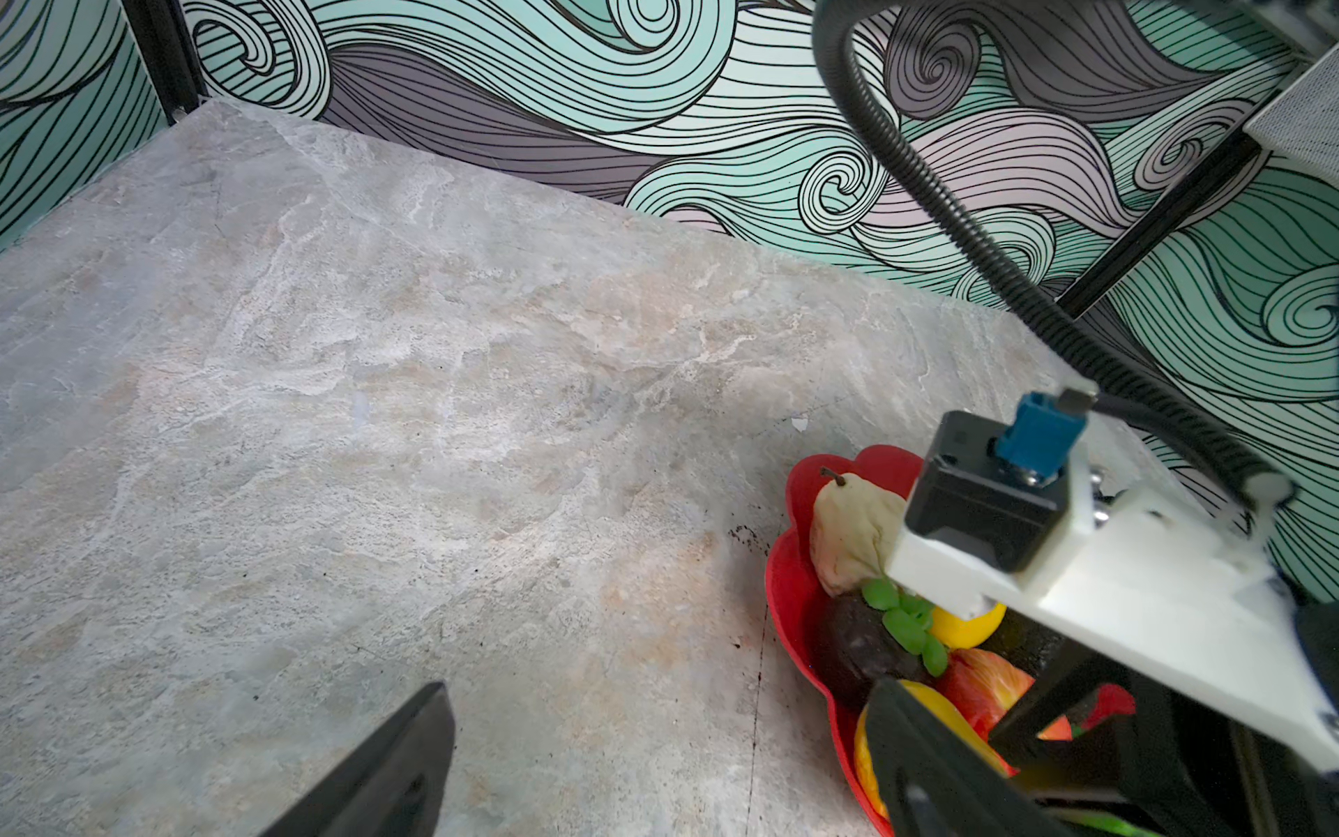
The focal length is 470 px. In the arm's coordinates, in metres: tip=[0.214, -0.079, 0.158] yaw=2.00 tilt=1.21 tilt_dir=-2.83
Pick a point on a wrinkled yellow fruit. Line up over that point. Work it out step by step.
Wrinkled yellow fruit: at (973, 635)
Spot straight below the gripper: (547, 802)
Error right in the picture ≈ 0.243 m
Error up in the picture ≈ 0.079 m
Picture right, in the arm's axes = (cos(yaw), sin(yaw)) = (cos(2.00), sin(2.00)) = (-0.416, 0.909)
Picture up, in the arm's axes = (-sin(yaw), cos(yaw)) = (-0.909, -0.416)
Move = error right × picture right + error up × picture up = 0.243 × (-0.416, 0.909) + 0.079 × (-0.909, -0.416) = (-0.173, 0.188) m
Goal = tip + move = (0.214, -0.079) + (-0.173, 0.188) = (0.041, 0.109) m
Distance to move = √((-0.173)² + 0.188²) = 0.255 m
Lined up already (within 0.02 m)? 0.255 ≥ 0.02, so no
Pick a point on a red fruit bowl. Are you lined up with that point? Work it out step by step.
Red fruit bowl: at (890, 466)
Spot straight below the gripper: (547, 802)
Error right in the picture ≈ 0.219 m
Error up in the picture ≈ 0.190 m
Picture right, in the arm's axes = (cos(yaw), sin(yaw)) = (cos(2.00), sin(2.00)) = (-0.416, 0.909)
Picture up, in the arm's axes = (-sin(yaw), cos(yaw)) = (-0.909, -0.416)
Move = error right × picture right + error up × picture up = 0.219 × (-0.416, 0.909) + 0.190 × (-0.909, -0.416) = (-0.264, 0.120) m
Goal = tip + move = (0.214, -0.079) + (-0.264, 0.120) = (-0.050, 0.041) m
Distance to move = √((-0.264)² + 0.120²) = 0.290 m
Lined up (within 0.02 m)? 0.290 ≥ 0.02, so no
